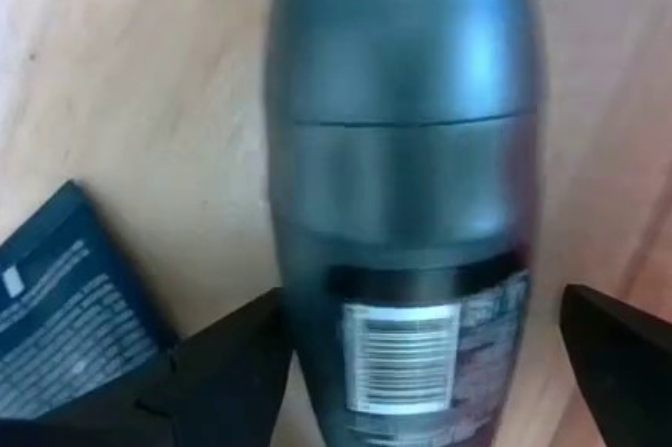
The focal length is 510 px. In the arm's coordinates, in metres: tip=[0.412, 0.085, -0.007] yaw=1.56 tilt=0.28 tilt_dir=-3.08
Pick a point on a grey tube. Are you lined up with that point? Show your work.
Grey tube: at (402, 218)
Going straight down, the gripper lands at: (439, 314)
Offset right in the picture ≈ -0.007 m
Offset up in the picture ≈ 0.023 m
Picture right, in the arm's axes = (cos(yaw), sin(yaw)) = (cos(1.56), sin(1.56)) = (0.011, 1.000)
Picture up, in the arm's axes = (-sin(yaw), cos(yaw)) = (-1.000, 0.011)
Move = offset right * picture right + offset up * picture up = -0.007 * (0.011, 1.000) + 0.023 * (-1.000, 0.011) = (-0.023, -0.007) m
Target = tip + move = (0.412, 0.085) + (-0.023, -0.007) = (0.389, 0.078) m
Length of the move = sqrt((-0.023)^2 + (-0.007)^2) = 0.024 m
Lined up (within 0.02 m)? 0.024 >= 0.02, so no
